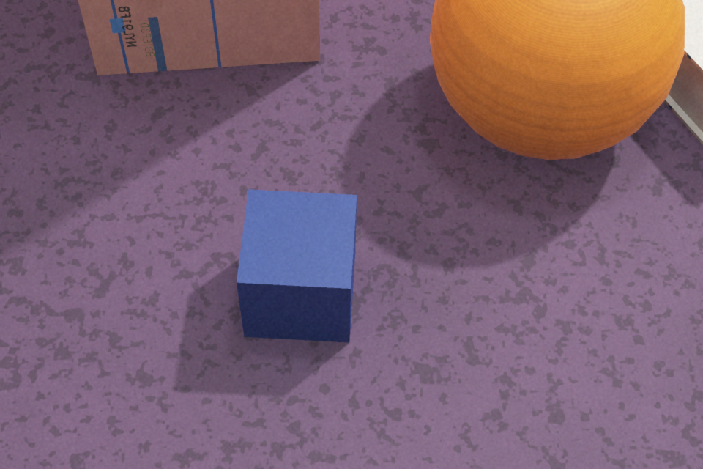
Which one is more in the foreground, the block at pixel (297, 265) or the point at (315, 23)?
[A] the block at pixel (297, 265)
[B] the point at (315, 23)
A
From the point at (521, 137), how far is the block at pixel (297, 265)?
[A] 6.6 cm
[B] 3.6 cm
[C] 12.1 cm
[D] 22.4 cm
A
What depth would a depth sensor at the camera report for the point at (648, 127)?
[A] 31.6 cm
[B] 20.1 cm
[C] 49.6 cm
A
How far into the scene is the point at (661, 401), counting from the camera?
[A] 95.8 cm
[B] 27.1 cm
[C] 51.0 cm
B
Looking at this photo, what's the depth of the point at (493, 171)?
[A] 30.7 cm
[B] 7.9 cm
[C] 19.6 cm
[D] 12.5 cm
A
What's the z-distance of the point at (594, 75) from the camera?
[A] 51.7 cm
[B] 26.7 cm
B
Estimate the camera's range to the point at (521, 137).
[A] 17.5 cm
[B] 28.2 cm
B
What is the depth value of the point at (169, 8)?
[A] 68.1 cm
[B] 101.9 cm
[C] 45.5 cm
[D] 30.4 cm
D
